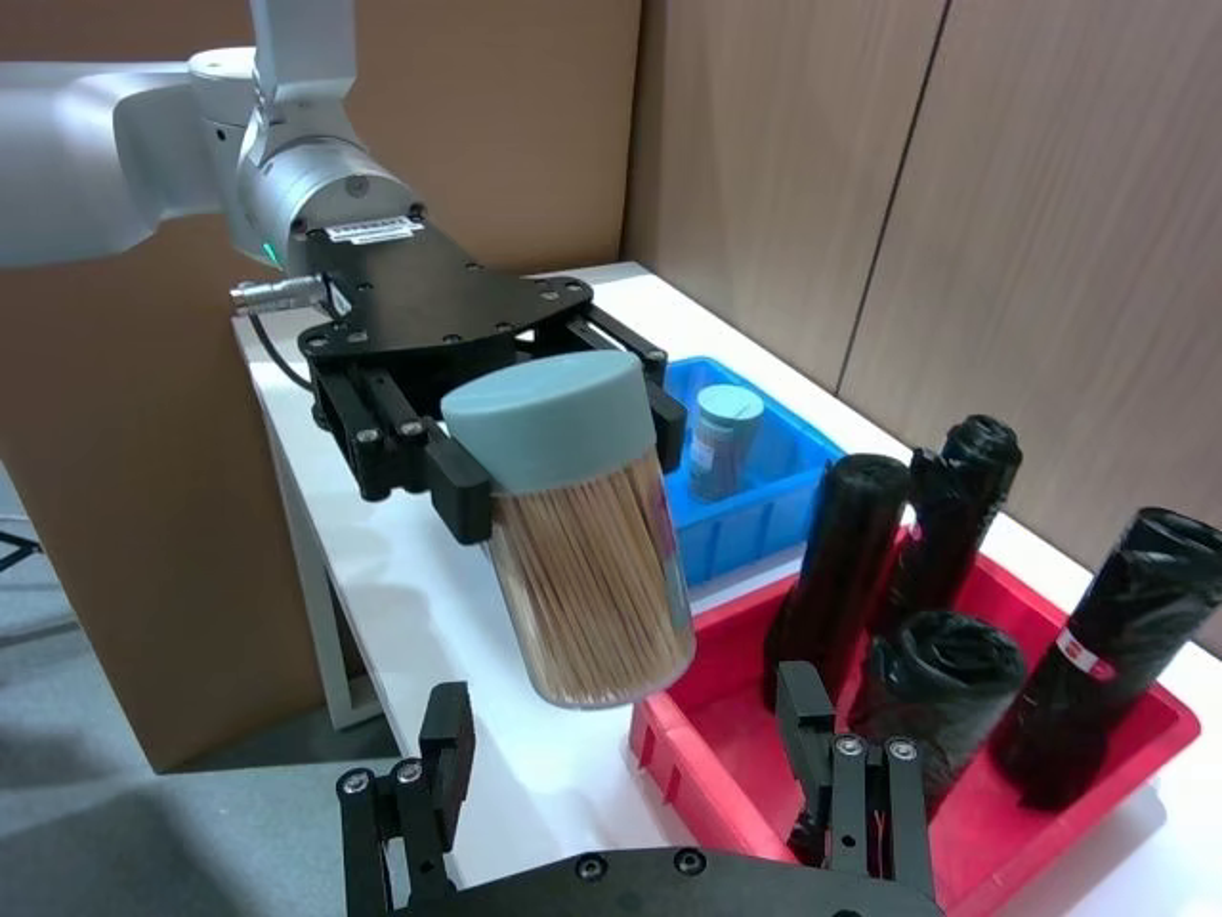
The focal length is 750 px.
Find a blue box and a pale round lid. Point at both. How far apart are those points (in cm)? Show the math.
Blue box: at (728, 533), depth: about 50.1 cm
Pale round lid: at (554, 421), depth: about 16.1 cm
Offset in the image plane: about 10.8 cm
Depth offset = 50.1 - 16.1 = 34.0 cm
Total distance = sqrt(offset in the image plane^2 + depth offset^2) = sqrt(10.8^2 + 34.0^2) = 35.7 cm
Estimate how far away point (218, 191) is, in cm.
34.8
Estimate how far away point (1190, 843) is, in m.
0.393
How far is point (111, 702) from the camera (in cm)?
113.3
